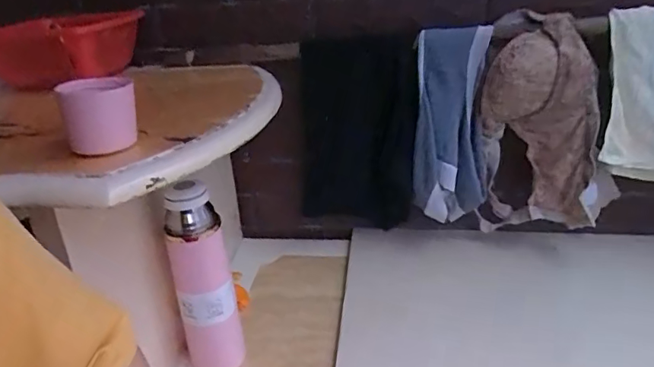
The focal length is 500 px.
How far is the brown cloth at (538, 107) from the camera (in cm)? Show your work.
Endpoints: (564, 12), (571, 230)
True size ≈ 31.3 cm
Size in pixels = √((571 - 564)² + (230 - 12)²) = 218 px
Depth = focal length · true size / size in pixels = 500 · 31.3 / 218 = 71.8 cm
